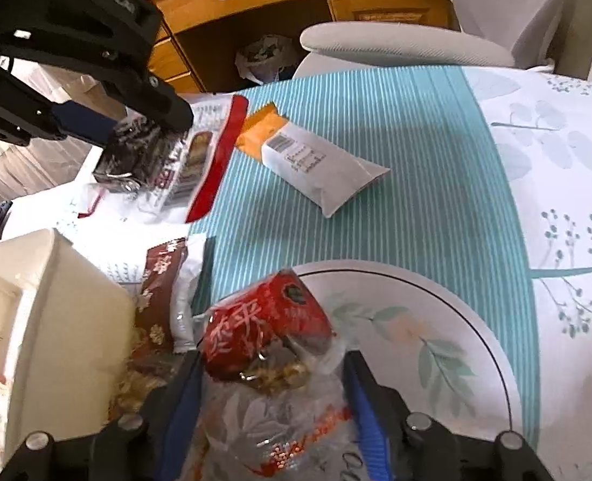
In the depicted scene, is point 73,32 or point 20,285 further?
point 20,285

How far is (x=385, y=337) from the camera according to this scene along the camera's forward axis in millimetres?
165

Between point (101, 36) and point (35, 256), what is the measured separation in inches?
7.29

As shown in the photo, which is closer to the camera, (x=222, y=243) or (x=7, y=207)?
(x=222, y=243)

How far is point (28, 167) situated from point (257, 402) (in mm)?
1797

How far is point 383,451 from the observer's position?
2.63 inches

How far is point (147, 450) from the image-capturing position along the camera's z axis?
2.47 inches

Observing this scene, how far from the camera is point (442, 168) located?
0.21 metres

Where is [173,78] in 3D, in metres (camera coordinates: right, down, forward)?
(-0.419, -0.584, 1.010)

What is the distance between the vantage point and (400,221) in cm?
19.8

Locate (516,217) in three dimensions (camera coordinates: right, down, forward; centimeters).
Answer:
(14.2, -1.8, 17.7)

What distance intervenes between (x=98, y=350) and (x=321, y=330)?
0.468 feet

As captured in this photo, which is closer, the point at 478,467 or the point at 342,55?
the point at 478,467

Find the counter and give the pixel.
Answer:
(569, 203)

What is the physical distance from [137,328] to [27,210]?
2.381 ft

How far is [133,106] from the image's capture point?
12.4 cm

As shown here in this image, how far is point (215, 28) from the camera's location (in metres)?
1.10

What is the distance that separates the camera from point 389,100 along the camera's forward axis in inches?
10.12
